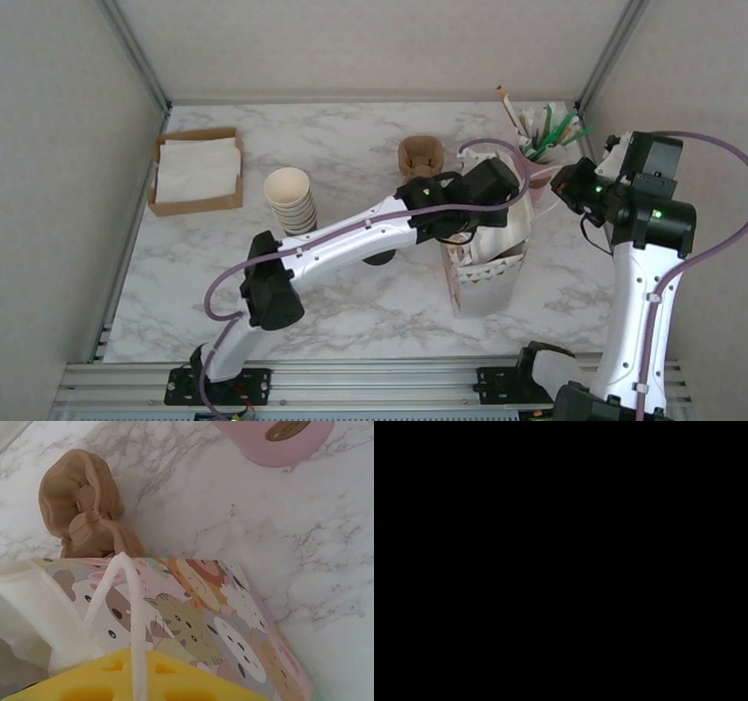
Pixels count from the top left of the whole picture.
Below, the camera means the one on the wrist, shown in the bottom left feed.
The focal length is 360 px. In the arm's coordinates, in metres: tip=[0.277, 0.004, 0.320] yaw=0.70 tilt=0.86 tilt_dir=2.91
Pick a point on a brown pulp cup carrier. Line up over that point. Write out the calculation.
Brown pulp cup carrier: at (85, 502)
Where the gripper would land: (324, 626)
Offset right in the picture ≈ -0.280 m
Offset up in the picture ≈ 0.161 m
Picture right, in the arm's axes = (cos(yaw), sin(yaw)) = (cos(0.70), sin(0.70)) = (0.765, 0.644)
Picture up, in the arm's axes = (-sin(yaw), cos(yaw)) = (-0.644, 0.765)
Move = offset right · picture right + offset up · picture up = -0.280 · (0.765, 0.644) + 0.161 · (-0.644, 0.765) = (-0.318, -0.057) m
New position = tip + move = (0.277, 0.004) + (-0.318, -0.057) = (-0.041, -0.053) m
Length of the move = √((-0.318)² + (-0.057)²) = 0.323 m
Already lined up (within 0.02 m)? 0.323 ≥ 0.02, so no
